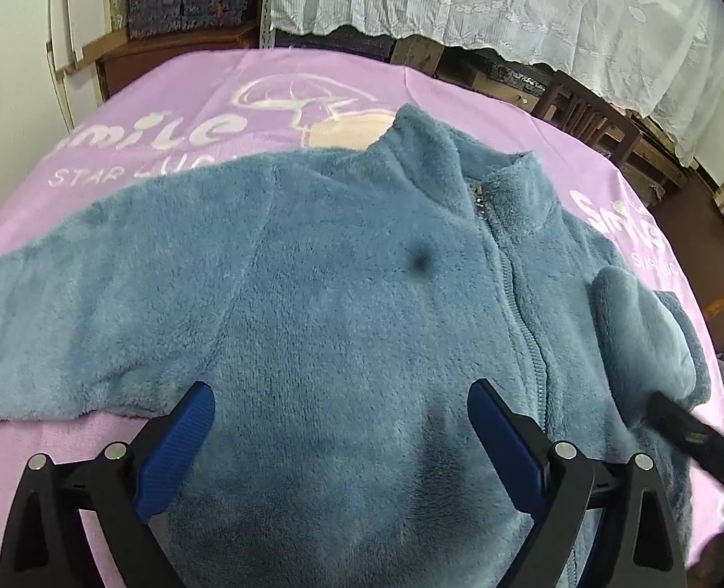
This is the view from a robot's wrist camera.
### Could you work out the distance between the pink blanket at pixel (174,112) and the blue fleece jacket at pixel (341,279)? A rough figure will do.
0.28 meters

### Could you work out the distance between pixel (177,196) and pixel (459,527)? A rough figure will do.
0.21 meters

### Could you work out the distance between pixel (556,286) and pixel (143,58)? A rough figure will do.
1.32 meters

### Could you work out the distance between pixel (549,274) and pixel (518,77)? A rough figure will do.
1.07 meters

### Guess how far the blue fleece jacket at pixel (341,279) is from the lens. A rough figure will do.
0.15 meters

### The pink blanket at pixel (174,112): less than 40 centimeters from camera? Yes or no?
yes

